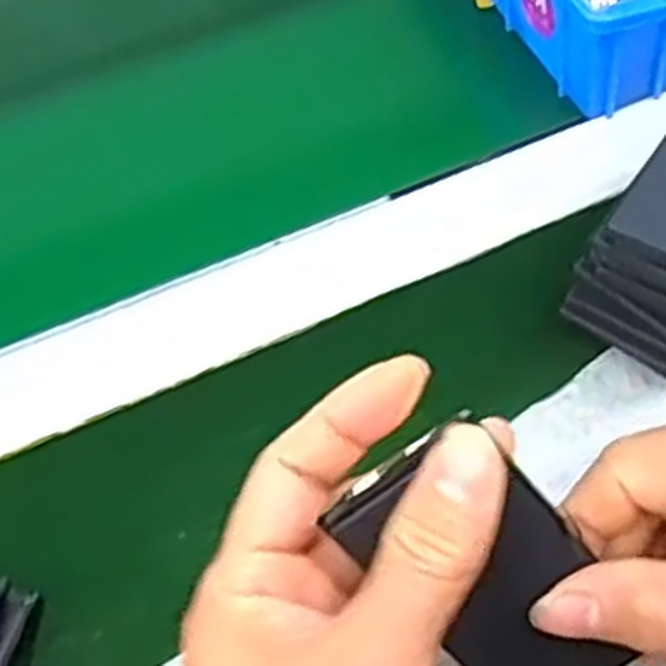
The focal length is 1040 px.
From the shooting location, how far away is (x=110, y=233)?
0.607m

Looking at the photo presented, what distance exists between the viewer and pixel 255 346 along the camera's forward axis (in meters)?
0.376

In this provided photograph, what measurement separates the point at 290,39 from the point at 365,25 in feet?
0.142

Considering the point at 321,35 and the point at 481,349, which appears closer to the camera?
the point at 481,349

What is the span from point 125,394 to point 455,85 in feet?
0.997

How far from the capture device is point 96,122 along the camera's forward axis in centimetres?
58.3

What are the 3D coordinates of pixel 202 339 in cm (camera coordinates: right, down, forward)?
(-4.5, 0.1, 38.0)

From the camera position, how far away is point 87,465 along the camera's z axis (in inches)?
14.25

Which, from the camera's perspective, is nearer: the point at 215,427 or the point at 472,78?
the point at 215,427

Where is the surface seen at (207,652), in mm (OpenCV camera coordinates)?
(-26, 69, 239)

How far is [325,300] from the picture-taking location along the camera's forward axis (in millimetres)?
382

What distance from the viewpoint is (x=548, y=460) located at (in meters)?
0.336

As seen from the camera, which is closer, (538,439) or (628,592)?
(628,592)

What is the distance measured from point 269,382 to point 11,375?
0.091m

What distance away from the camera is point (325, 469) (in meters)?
0.262

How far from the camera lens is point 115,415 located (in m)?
0.372

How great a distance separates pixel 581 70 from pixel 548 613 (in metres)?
0.228

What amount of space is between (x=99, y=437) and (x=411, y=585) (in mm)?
171

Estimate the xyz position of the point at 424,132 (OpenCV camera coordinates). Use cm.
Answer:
(5.4, -11.8, 60.5)

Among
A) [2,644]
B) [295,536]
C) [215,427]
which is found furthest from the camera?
[215,427]

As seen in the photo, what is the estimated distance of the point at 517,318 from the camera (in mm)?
375

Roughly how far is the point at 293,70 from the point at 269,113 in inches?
1.15

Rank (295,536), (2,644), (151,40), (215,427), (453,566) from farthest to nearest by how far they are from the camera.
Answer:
(151,40), (215,427), (2,644), (295,536), (453,566)
